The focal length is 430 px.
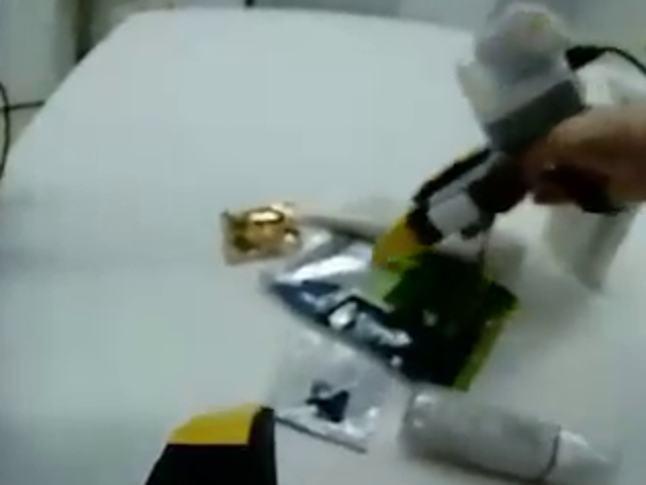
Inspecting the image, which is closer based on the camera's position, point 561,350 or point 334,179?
point 561,350

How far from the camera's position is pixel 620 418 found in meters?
0.221

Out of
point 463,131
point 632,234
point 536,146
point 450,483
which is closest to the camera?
point 450,483

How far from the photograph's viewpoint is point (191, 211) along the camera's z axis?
1.211ft

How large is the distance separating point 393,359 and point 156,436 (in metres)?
0.156

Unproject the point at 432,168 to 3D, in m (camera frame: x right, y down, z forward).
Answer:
(0.118, -0.081, 0.460)

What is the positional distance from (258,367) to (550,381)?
0.625ft

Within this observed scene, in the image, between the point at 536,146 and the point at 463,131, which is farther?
the point at 463,131

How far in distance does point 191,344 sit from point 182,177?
19.3 cm

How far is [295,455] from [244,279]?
135 mm

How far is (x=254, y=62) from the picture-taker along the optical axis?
0.677m

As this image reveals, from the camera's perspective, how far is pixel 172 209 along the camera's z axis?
368 millimetres

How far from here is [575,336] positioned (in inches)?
11.07

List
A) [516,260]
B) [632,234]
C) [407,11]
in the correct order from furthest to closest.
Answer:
[407,11], [632,234], [516,260]

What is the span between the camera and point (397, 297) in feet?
0.994

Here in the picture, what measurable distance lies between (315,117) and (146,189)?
23.8cm

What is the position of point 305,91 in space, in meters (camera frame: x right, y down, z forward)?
(-0.035, -0.210, 0.598)

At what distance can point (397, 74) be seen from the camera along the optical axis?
0.700 meters

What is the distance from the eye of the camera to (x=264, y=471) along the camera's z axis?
0.300ft

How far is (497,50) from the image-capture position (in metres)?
0.210

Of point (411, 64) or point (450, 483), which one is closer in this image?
point (450, 483)

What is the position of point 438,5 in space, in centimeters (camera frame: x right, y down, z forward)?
(65.8, -158.7, 253.3)

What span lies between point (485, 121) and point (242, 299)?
199mm
